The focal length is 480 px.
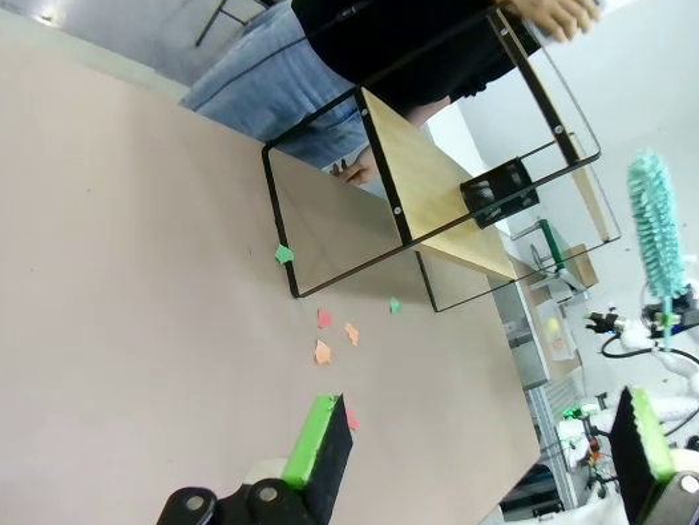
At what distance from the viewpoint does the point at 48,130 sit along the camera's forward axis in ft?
1.152

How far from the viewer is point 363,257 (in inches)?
29.27

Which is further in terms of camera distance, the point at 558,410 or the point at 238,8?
the point at 238,8

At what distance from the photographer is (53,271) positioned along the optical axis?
12.48 inches

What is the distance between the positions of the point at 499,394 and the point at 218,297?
79.3cm

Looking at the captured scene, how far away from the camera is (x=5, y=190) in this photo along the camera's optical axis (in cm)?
30.0

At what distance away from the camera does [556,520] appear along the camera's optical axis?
86.7 cm

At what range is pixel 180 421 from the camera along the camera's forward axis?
363 mm

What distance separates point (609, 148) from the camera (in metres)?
3.083

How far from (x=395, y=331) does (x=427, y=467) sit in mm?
215

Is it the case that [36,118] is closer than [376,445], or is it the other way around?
[36,118]

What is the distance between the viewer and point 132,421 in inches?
12.87

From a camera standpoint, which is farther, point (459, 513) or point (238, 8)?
point (238, 8)

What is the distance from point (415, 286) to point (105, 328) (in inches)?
24.40

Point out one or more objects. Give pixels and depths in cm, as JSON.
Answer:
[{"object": "shelf", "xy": [429, 178], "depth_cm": 61.3}]

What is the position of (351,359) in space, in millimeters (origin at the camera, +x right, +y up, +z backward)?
(2, -124, -609)

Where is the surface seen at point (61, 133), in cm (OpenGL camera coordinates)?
(-25.5, 11.4, -36.3)

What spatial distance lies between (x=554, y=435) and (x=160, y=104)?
186.0 centimetres
